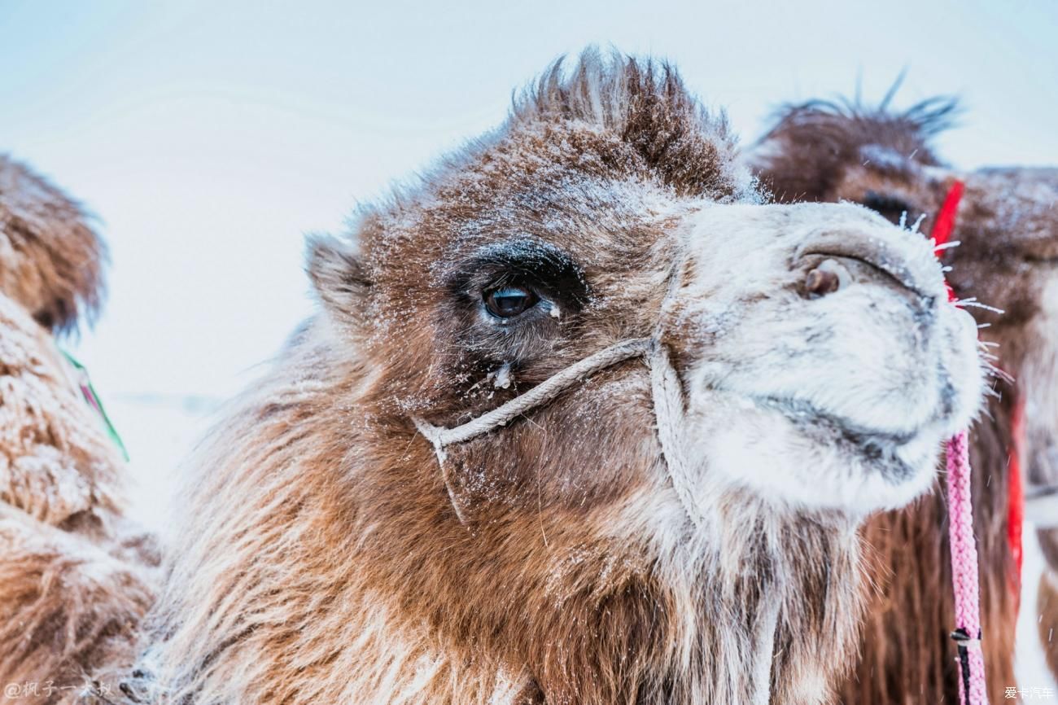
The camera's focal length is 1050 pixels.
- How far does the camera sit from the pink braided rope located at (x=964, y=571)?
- 83.7 cm
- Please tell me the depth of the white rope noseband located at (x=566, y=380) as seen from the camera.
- 78.1 cm
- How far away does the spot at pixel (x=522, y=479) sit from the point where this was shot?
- 79.6 cm
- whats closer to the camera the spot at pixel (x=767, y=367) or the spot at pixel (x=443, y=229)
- the spot at pixel (x=767, y=367)
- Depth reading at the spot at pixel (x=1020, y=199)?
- 111.5 cm
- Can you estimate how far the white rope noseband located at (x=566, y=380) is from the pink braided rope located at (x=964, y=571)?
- 35.8 cm
